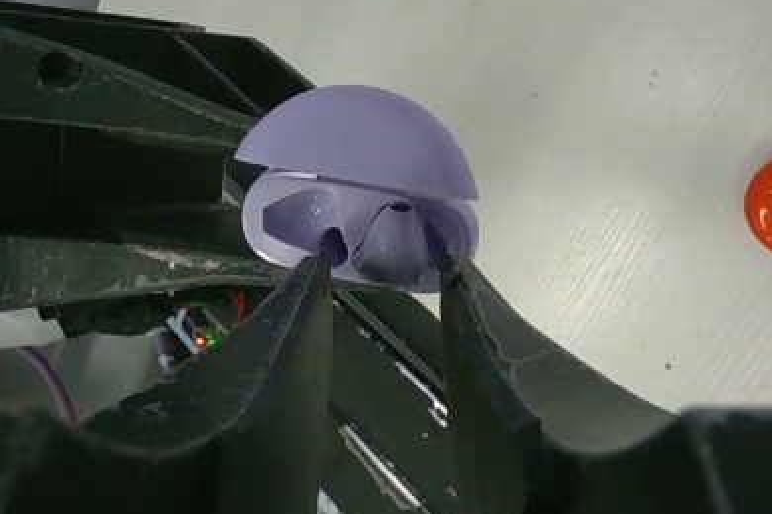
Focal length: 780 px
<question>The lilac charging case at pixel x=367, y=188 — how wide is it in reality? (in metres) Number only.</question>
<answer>0.04</answer>
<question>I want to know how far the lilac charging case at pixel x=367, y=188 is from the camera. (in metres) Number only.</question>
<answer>0.15</answer>
